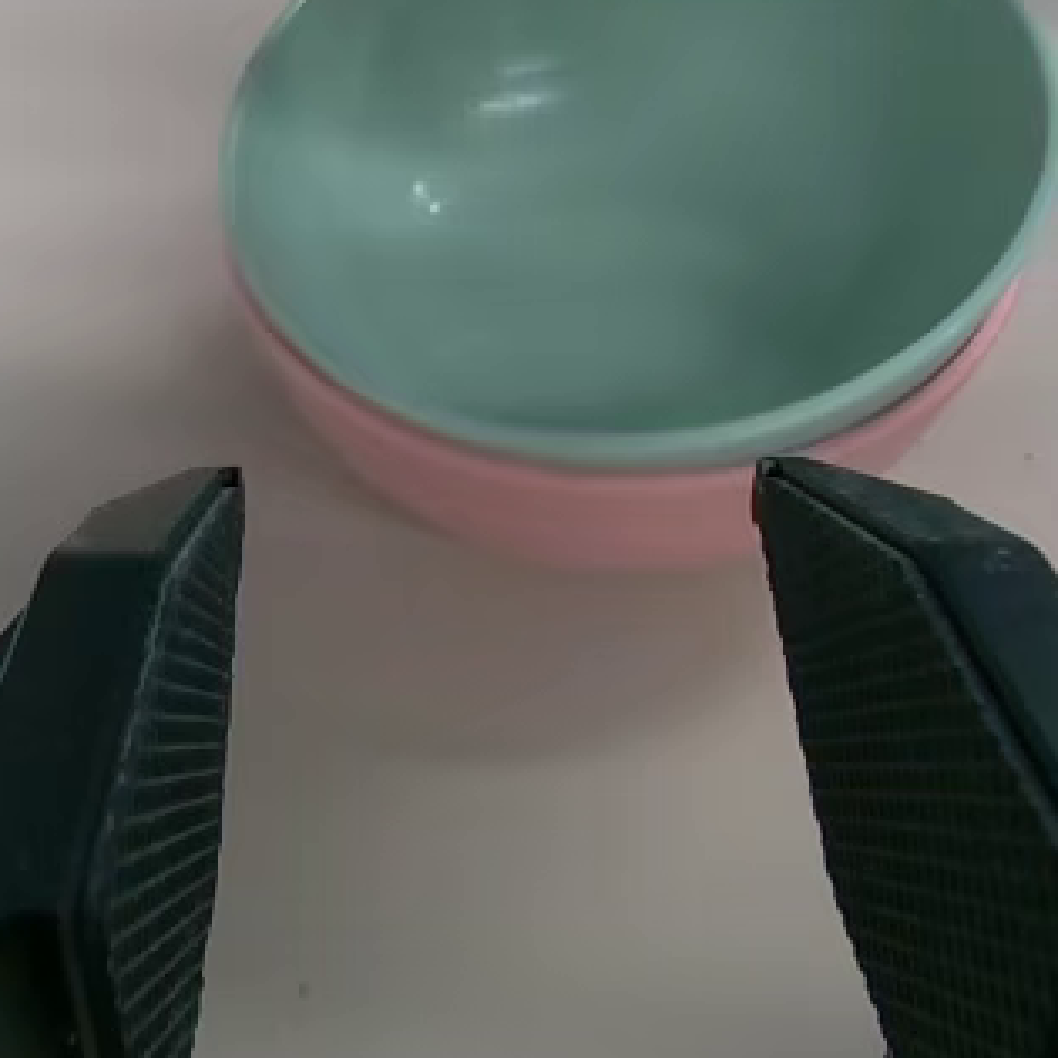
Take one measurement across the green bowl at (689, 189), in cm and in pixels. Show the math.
Actual span ≈ 12.5 cm
Endpoints: (226, 193), (1052, 187)
Apparent span = √((1052 − 226)² + (193 − 187)²) = 826 px
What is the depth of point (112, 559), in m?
0.08
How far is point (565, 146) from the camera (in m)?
0.26
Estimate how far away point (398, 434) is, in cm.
18.5
